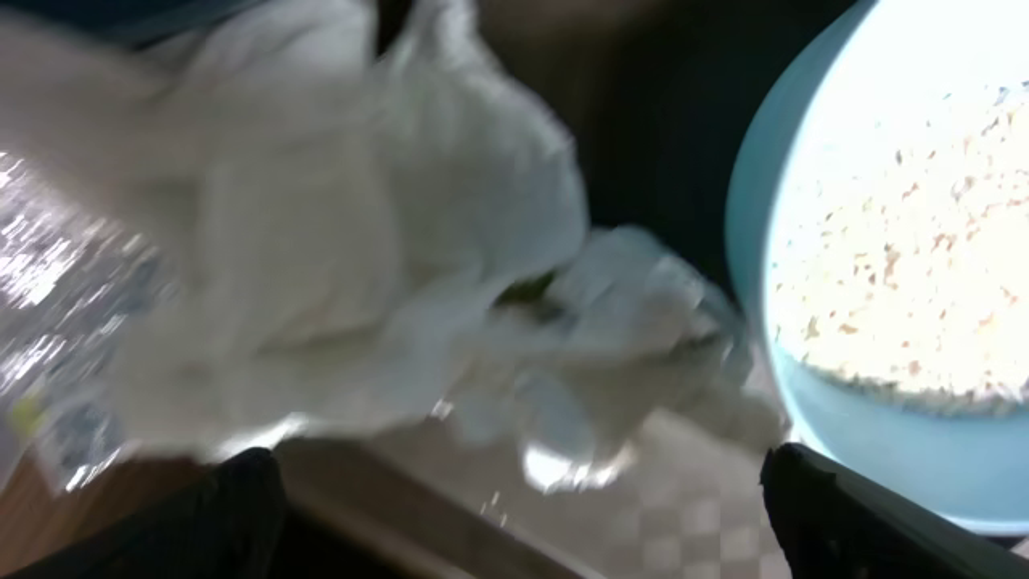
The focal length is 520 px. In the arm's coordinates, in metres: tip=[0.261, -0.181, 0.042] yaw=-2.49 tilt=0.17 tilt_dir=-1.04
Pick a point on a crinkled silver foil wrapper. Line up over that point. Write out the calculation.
Crinkled silver foil wrapper: pixel (84, 303)
Going straight down, the gripper lands at: (511, 361)
Error right in the picture: about -0.091 m
Error up in the picture: about 0.026 m
Picture right, in the arm's axes = (cos(yaw), sin(yaw)) = (cos(-2.49), sin(-2.49)) = (-0.795, -0.606)
Picture up, in the arm's axes = (-sin(yaw), cos(yaw)) = (0.606, -0.795)
Move = error right * picture right + error up * picture up = -0.091 * (-0.795, -0.606) + 0.026 * (0.606, -0.795) = (0.088, 0.034) m
New position = tip + move = (0.261, -0.181) + (0.088, 0.034) = (0.349, -0.147) m
Distance to move = sqrt(0.088^2 + 0.034^2) = 0.094 m
Lined up already (within 0.02 m)? 0.094 >= 0.02, so no
